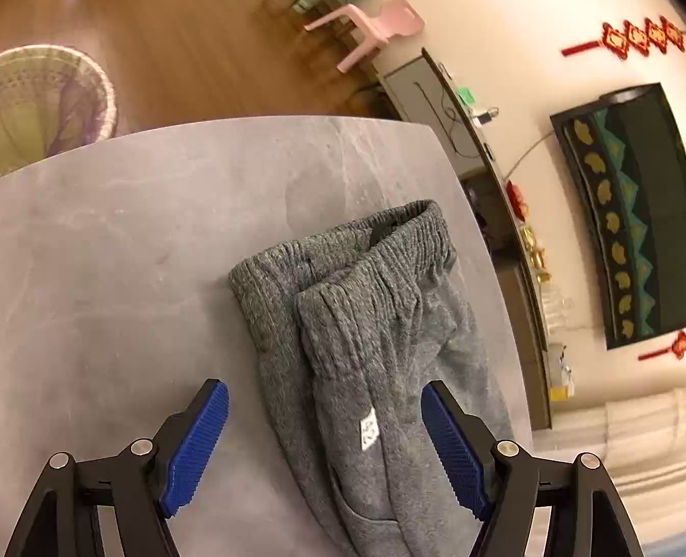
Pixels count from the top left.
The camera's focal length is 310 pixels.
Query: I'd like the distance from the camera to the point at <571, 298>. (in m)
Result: about 1.75 m
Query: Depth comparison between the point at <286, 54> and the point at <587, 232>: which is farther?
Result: the point at <587, 232>
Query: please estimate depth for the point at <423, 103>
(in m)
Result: about 1.46 m
